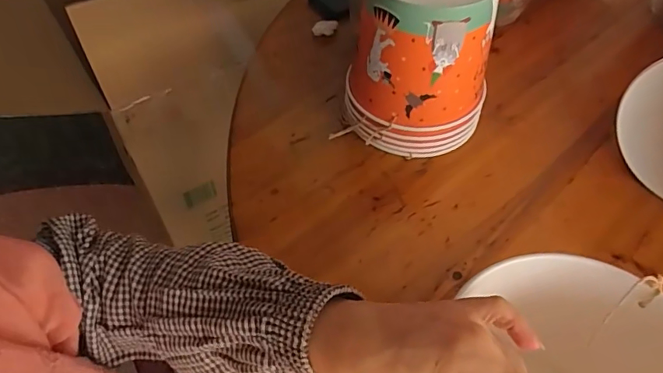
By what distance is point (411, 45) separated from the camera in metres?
0.455

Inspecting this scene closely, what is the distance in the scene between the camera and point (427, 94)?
49.1 cm

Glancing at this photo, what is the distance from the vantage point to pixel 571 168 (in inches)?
21.31

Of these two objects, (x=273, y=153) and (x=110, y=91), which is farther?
(x=110, y=91)

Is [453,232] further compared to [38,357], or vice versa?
[453,232]

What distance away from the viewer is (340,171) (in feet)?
1.766

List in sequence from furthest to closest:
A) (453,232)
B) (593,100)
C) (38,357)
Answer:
(593,100) → (453,232) → (38,357)

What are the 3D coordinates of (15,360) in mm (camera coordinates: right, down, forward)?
(-173, 95, 250)

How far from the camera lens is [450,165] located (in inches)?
21.63

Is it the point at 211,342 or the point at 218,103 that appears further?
the point at 218,103

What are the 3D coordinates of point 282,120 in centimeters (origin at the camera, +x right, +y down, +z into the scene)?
(-6.2, -8.2, 59.3)

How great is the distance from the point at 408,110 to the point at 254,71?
263 mm

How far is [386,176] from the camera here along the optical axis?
53.4 cm

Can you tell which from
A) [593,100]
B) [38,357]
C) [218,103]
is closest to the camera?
[38,357]

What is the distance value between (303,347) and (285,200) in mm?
290

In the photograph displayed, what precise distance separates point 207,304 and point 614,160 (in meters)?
0.497

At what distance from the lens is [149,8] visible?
0.731 metres

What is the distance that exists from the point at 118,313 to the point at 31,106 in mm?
562

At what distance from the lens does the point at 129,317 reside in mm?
313

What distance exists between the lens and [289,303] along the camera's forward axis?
0.245m

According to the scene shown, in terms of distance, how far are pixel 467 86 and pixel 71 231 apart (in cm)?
39.4

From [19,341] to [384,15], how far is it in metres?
0.389

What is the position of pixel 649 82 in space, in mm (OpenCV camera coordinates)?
(321, -103, 482)
